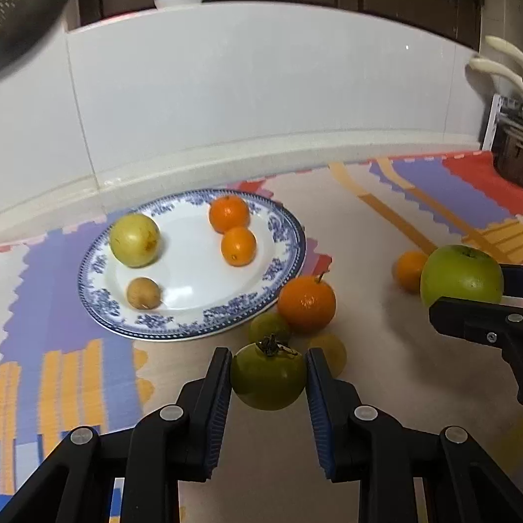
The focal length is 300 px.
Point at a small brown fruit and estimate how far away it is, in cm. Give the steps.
Position in the image: (143, 293)
Edges: (144, 277), (144, 310)
Size in the image = 310 - 277 = 33 px
Real size ~ 2.5 cm
Depth = focal length * real size / size in the image = 300 * 2.5 / 33 = 22.7 cm
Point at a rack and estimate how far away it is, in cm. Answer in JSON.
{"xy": [490, 123], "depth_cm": 43.5}
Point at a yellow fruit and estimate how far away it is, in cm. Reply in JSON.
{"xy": [134, 240], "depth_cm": 24.5}
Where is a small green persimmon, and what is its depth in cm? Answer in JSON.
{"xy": [268, 377], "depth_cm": 10.0}
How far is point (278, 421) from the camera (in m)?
0.17
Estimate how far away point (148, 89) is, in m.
0.28
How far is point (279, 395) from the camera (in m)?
0.10
